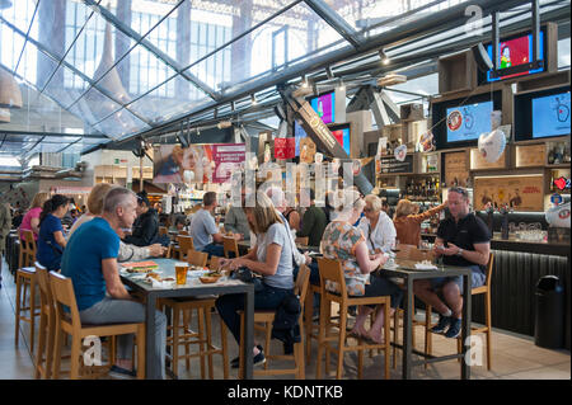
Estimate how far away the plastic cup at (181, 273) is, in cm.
323.3
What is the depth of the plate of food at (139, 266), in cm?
413.7
